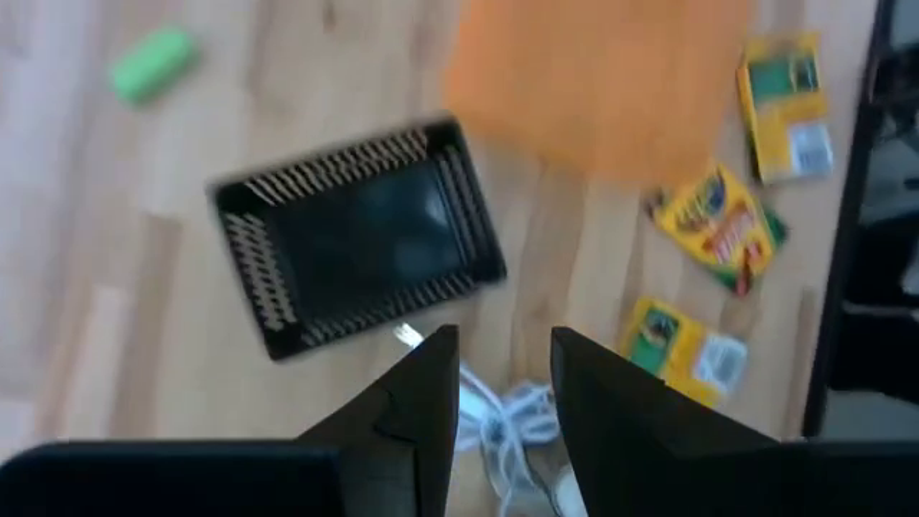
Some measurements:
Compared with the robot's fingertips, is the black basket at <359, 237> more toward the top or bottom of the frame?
The black basket at <359, 237> is closer to the top edge than the robot's fingertips.

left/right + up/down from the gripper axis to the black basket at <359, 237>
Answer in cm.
Shift 8.4 cm to the left and 4.0 cm down.

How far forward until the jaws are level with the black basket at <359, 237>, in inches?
8.6 in ahead.

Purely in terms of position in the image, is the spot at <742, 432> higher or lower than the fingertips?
In the image, the spot at <742, 432> appears lower than the fingertips.

